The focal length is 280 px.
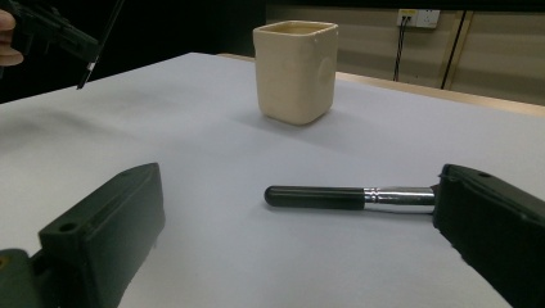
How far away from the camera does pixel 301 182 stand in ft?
0.843

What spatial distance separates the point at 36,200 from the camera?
25.2cm

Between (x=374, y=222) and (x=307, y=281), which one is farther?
(x=374, y=222)

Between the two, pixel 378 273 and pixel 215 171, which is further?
pixel 215 171

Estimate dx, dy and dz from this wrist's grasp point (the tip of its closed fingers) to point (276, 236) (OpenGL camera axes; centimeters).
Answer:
(-0.5, -5.3, -9.4)

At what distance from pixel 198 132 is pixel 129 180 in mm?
283

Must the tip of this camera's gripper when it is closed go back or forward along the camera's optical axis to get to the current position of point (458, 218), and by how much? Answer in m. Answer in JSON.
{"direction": "back", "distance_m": 0.027}

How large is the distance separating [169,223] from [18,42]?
11.10 inches

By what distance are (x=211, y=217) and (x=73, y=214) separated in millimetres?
174

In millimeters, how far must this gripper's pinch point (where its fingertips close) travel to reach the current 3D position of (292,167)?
166

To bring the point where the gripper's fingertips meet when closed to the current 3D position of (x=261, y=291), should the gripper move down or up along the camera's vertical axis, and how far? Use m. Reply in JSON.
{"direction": "down", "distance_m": 0.077}

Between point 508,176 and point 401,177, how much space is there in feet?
0.312

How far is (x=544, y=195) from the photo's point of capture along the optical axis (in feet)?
0.747

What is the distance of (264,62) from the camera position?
32.4cm

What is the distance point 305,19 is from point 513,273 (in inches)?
66.53

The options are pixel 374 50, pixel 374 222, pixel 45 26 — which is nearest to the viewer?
pixel 374 222

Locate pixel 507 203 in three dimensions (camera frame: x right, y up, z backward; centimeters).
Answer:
(5.9, -1.2, -7.0)

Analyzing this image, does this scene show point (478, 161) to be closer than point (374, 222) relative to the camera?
No

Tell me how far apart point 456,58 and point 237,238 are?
1451 millimetres

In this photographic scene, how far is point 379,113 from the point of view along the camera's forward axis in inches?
14.48

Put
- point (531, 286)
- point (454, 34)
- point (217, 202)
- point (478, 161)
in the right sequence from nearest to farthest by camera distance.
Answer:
1. point (531, 286)
2. point (217, 202)
3. point (478, 161)
4. point (454, 34)

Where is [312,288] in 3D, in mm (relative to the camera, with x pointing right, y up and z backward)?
(26, -83, -172)

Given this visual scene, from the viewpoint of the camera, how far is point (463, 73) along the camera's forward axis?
127.1 cm

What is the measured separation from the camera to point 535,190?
23.3cm

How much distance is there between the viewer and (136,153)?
313 millimetres

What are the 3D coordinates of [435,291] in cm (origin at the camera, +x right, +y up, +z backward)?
(9.8, -8.3, -16.6)

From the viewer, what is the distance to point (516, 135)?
1.008 feet
